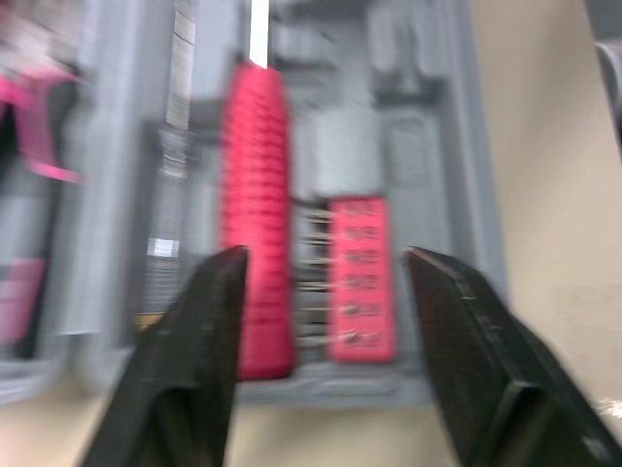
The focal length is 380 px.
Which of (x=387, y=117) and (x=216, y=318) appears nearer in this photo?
(x=216, y=318)

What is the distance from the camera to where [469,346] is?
66 millimetres

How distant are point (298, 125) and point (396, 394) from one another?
0.09 metres

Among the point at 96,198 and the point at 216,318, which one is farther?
the point at 96,198

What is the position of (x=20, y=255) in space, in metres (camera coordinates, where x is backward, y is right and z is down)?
(-0.135, -0.104, 0.008)

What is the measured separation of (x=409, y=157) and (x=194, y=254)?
0.08 meters

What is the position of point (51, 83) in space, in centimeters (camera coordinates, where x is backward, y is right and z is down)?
(-15.4, -10.6, -6.1)

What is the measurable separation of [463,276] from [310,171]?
66 mm

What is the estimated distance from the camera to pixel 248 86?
0.13 metres

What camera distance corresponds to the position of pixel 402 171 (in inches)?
4.89

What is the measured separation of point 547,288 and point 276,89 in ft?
0.36

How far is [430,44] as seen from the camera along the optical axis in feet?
0.44

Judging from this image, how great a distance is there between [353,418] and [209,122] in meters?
0.11

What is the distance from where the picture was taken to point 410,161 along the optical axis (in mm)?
124

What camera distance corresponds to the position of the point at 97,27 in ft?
0.50

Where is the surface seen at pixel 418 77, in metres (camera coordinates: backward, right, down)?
(-0.132, 0.037, -0.054)

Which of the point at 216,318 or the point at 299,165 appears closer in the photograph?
the point at 216,318

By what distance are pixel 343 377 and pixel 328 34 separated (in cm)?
11.8

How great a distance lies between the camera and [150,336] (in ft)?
0.21

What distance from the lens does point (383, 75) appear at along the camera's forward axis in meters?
0.14

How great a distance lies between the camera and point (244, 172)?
0.12 meters
